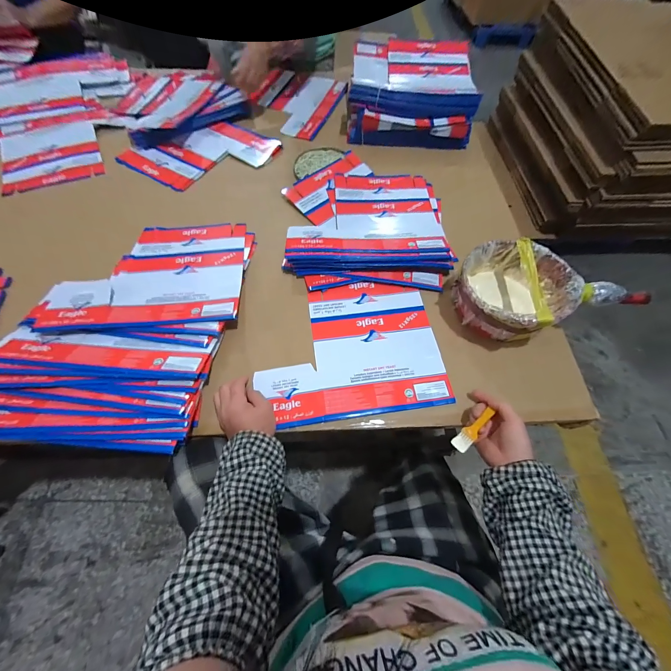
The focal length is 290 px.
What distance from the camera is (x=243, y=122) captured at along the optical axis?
2.868ft

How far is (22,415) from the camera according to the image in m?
0.44

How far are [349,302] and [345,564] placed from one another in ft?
1.43

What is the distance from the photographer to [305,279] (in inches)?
24.50

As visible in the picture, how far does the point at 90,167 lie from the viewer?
2.542ft

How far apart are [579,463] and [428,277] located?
1.14m

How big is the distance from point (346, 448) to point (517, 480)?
845 millimetres

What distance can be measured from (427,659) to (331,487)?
3.194 feet

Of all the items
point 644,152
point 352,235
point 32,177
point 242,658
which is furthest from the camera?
point 644,152

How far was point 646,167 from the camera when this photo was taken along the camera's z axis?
117.9cm

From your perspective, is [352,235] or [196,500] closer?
[196,500]

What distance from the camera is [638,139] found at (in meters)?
1.15

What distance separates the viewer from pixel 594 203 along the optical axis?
4.313 ft

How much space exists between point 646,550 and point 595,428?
0.43 meters

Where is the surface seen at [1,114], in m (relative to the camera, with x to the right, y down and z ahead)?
(-0.965, -0.637, 0.839)

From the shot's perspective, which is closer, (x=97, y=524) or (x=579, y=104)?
(x=97, y=524)

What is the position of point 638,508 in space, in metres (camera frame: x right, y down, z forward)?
(1.142, 0.653, 1.095)

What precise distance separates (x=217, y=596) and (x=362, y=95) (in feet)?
3.36

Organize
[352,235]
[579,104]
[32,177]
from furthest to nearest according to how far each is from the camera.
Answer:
1. [579,104]
2. [32,177]
3. [352,235]

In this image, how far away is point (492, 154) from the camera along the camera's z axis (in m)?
1.94

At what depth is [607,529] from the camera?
3.566 feet

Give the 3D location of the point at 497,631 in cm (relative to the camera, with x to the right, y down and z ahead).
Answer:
(11.7, 21.4, 21.0)

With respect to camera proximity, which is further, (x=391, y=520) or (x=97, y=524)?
(x=97, y=524)
